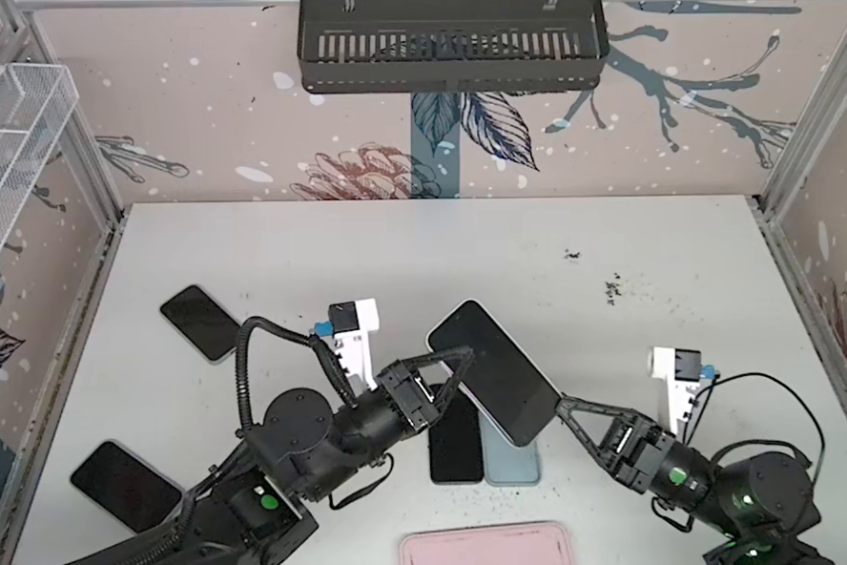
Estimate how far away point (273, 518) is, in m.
0.590
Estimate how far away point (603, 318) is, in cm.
109.6
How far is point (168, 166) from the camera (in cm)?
123.0
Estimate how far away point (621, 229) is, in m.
1.226
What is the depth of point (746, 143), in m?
1.207
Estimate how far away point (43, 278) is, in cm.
116.9
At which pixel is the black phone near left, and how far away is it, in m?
(120, 471), 0.924 m
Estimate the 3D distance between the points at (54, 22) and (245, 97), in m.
0.290
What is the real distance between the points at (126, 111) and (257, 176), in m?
0.239
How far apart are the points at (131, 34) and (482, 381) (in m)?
0.757
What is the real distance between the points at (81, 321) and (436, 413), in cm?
77.1
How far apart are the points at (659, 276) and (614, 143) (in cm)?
24.8
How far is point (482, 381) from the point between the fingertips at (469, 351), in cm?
3.3
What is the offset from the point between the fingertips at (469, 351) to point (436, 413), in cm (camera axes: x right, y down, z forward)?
-3.6, 5.2, -4.9
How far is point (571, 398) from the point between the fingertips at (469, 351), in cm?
11.5
